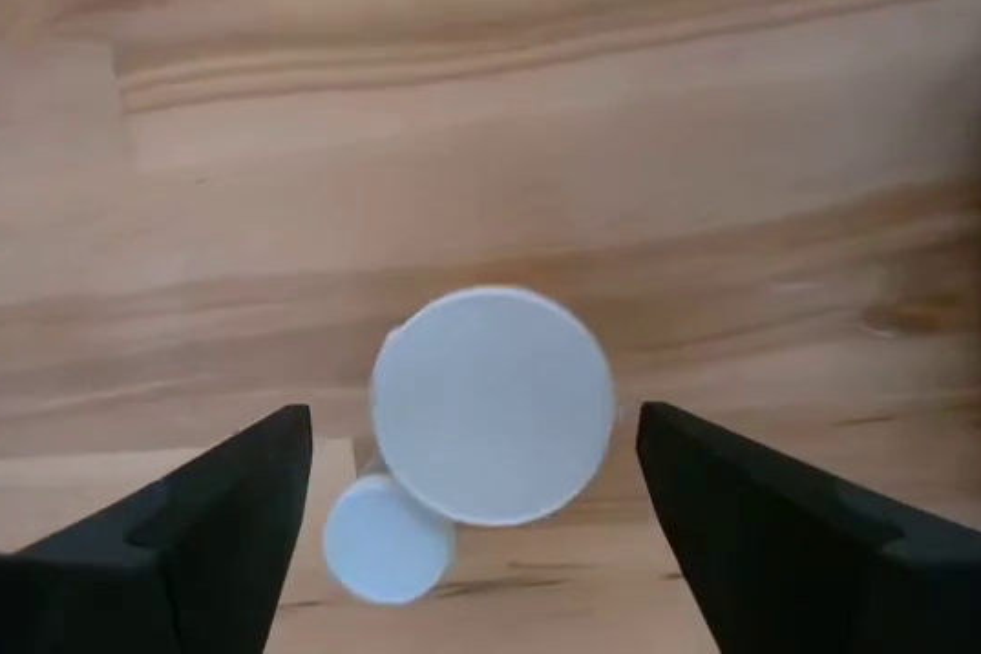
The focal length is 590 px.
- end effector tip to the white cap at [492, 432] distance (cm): 0.5
